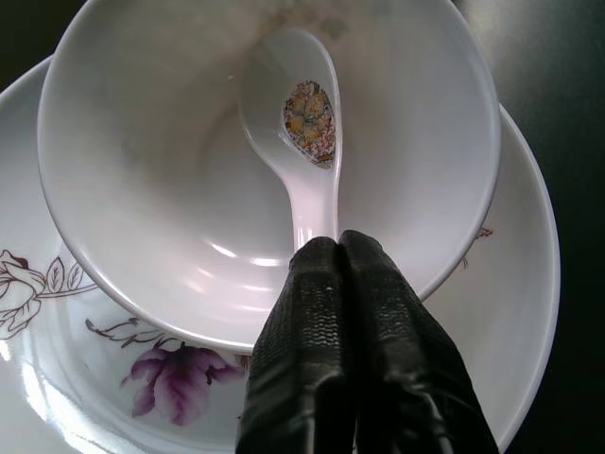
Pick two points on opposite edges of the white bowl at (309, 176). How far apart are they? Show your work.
Actual span ≈ 12.2 cm
Endpoints: (42, 176), (495, 176)
Apparent span = 495 - 42 = 453 px
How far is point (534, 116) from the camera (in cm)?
18.0
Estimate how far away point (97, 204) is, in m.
0.112
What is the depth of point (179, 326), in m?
0.096
